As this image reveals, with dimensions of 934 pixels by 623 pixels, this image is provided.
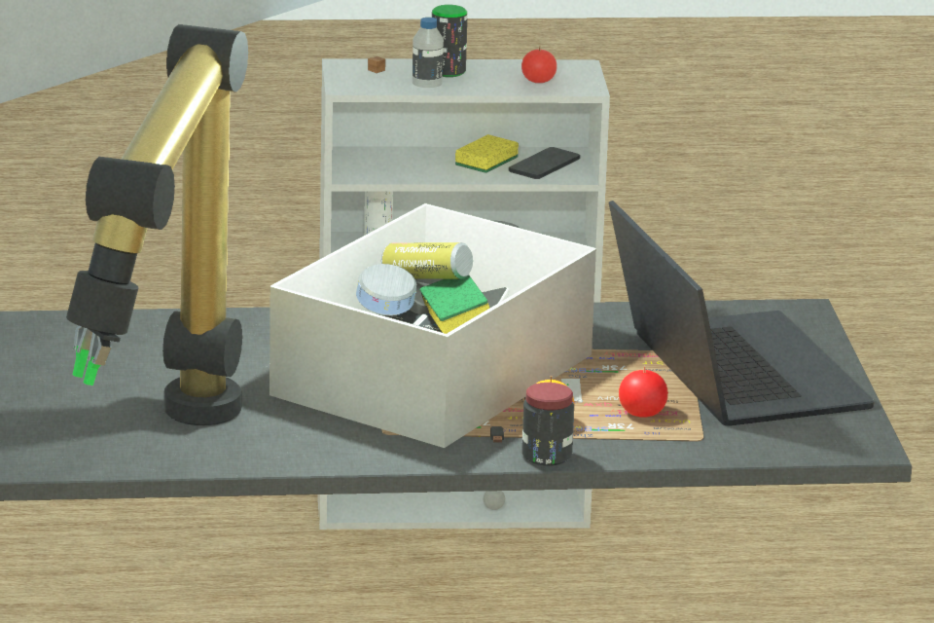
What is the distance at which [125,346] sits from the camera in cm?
539.6

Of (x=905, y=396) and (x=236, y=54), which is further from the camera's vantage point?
(x=905, y=396)

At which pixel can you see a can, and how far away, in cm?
(430, 259), 529.1 cm

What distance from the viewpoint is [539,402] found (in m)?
5.020

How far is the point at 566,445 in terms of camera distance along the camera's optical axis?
505.1 cm

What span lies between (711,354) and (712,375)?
0.037 meters

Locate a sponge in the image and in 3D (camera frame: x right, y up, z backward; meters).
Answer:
[453, 302], at (-0.019, 0.013, -5.251)

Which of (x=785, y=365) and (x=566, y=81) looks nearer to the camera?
(x=785, y=365)

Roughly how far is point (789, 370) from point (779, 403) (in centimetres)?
12.1

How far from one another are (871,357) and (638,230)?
2.586 metres

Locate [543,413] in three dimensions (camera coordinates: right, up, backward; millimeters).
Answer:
(105, -140, -5022)

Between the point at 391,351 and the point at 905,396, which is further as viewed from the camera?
the point at 905,396

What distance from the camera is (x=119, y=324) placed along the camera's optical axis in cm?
463.3

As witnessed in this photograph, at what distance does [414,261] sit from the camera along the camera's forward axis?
5.307 m

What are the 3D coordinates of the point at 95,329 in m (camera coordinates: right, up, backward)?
(-0.470, -0.023, -4.621)

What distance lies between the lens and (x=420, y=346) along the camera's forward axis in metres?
5.062

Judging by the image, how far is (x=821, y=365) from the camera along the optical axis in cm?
537.1

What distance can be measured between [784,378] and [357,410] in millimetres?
641

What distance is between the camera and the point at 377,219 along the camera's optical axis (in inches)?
269.57
